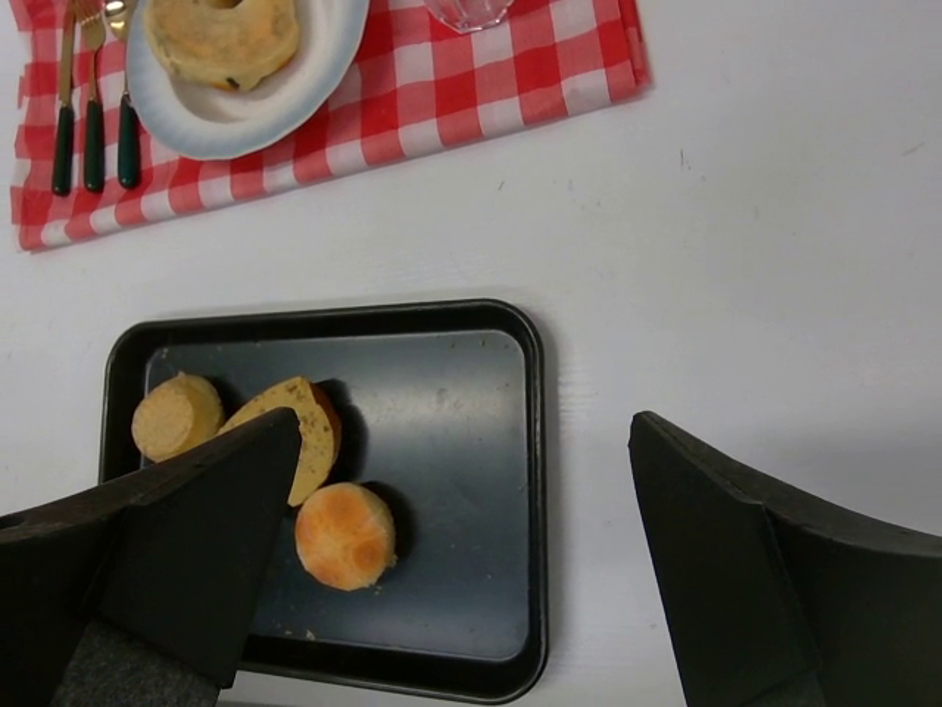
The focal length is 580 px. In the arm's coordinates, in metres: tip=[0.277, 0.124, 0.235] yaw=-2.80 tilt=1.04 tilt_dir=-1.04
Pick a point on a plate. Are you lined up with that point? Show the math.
Plate: pixel (197, 121)
Where the gripper would land if lowered vertically: (590, 427)
Error right in the image ≈ -0.276 m
Error up in the image ≈ 0.226 m
Image right, in the arm's axes = (cos(yaw), sin(yaw)) = (cos(-2.80), sin(-2.80)) = (-0.942, -0.335)
Image up, in the arm's axes = (-sin(yaw), cos(yaw)) = (0.335, -0.942)
Move = error right × image right + error up × image up = -0.276 × (-0.942, -0.335) + 0.226 × (0.335, -0.942) = (0.336, -0.120) m
New position = tip + move = (0.277, 0.124) + (0.336, -0.120) = (0.613, 0.004) m
Length of the move = √(0.336² + (-0.120)²) = 0.357 m
Lined up (within 0.02 m)? 0.357 ≥ 0.02, so no
